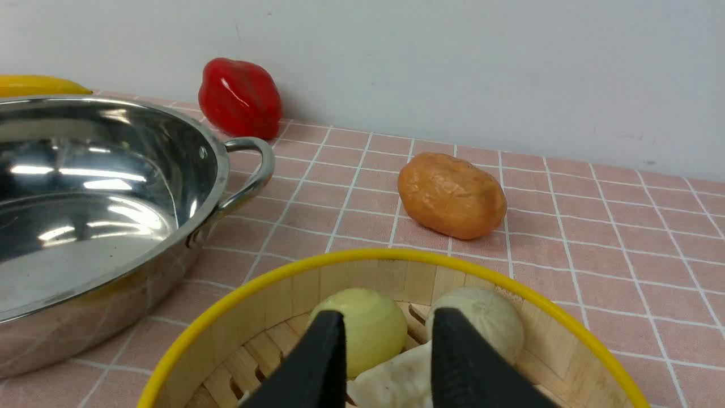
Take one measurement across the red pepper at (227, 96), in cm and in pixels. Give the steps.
Real size ≈ 8.6 cm
Edges: (199, 92), (281, 105)
Size in the image = √((281 - 199)² + (105 - 92)²) = 83 px
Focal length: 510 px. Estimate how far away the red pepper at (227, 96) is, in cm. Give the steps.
Distance = focal length · real size / size in the image = 510 · 8.6 / 83 = 52.8 cm
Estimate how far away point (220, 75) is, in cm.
52.2
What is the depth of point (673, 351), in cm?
33.5
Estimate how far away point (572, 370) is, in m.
0.264
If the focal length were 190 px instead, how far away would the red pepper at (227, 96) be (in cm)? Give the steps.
Distance = focal length · real size / size in the image = 190 · 8.6 / 83 = 19.7 cm
